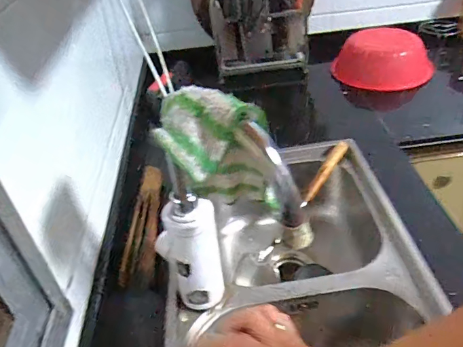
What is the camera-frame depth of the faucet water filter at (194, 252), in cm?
58.4
